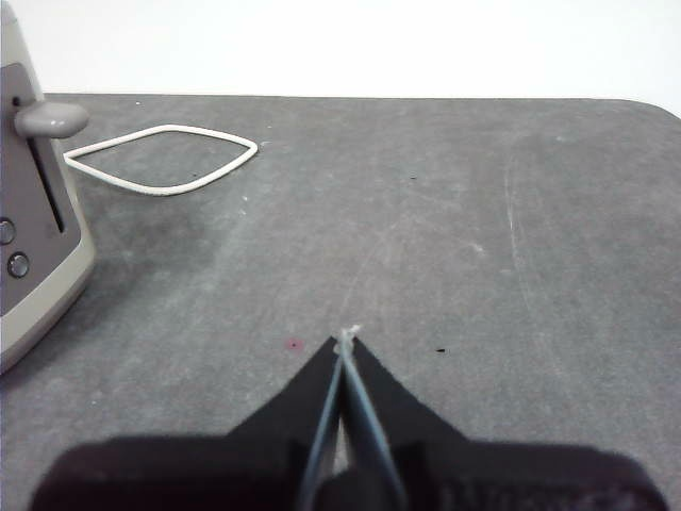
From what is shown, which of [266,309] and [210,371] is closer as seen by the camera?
[210,371]

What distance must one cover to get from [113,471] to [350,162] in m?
0.483

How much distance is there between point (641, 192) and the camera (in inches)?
18.27

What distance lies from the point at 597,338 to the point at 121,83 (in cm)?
72.0

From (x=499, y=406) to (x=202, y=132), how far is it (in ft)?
1.559

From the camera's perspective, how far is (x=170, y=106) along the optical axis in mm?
667

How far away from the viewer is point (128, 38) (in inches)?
27.15

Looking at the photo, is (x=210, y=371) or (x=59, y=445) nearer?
(x=59, y=445)

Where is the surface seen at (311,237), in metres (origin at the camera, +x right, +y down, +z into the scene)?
(-0.031, -0.013, 0.393)

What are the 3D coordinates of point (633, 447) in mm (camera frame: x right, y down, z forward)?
(140, 96, 237)

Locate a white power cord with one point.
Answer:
(163, 191)

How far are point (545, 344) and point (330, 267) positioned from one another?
0.155 m

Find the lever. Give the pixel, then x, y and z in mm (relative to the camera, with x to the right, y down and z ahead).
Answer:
(46, 118), at (-151, -67, 240)

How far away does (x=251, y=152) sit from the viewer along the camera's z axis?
53.2cm

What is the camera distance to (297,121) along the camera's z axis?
626 mm

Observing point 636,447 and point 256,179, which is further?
point 256,179

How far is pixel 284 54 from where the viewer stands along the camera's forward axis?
2.275ft

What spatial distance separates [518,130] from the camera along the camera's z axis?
0.604 m

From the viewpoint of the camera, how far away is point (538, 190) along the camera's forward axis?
18.39 inches
